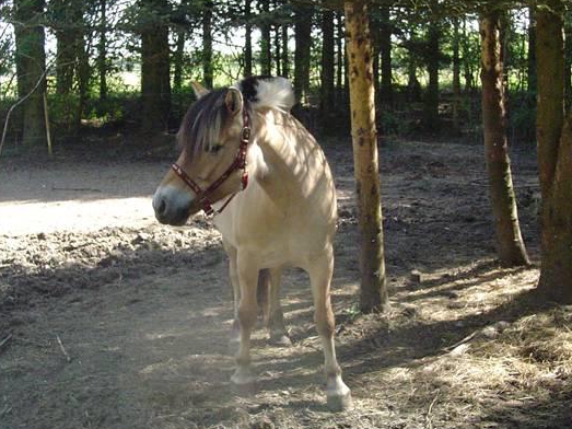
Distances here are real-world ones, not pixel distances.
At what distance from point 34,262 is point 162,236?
5.27 feet

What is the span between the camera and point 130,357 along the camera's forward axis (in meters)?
5.42

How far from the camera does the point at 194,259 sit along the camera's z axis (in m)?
8.27

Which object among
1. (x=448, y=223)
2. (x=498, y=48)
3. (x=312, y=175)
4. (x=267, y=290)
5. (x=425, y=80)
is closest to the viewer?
(x=312, y=175)

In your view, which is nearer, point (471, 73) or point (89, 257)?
point (89, 257)

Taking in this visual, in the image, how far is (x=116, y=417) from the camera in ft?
14.1

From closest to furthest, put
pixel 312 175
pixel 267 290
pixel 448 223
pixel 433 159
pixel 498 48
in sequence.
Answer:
pixel 312 175 → pixel 267 290 → pixel 498 48 → pixel 448 223 → pixel 433 159

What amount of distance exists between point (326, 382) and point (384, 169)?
1048 cm

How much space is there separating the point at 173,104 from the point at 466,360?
1648 cm

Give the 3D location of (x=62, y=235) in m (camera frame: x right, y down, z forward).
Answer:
(-2.67, 0.25, 8.73)

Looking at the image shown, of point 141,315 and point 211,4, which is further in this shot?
point 211,4

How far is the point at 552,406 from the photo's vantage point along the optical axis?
14.3ft

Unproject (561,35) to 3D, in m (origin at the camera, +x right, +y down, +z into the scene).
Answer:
(2.32, -1.50, 5.99)

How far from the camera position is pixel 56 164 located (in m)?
15.8

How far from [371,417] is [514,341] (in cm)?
159

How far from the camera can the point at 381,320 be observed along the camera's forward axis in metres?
6.01

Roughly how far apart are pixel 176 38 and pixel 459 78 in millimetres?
10302

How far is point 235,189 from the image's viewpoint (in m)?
4.09

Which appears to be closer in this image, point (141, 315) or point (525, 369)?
point (525, 369)

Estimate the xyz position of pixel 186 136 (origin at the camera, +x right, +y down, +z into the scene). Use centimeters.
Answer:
(-55, -43, 399)

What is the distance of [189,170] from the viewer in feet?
12.9

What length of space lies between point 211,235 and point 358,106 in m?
3.76

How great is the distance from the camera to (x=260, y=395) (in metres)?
4.76
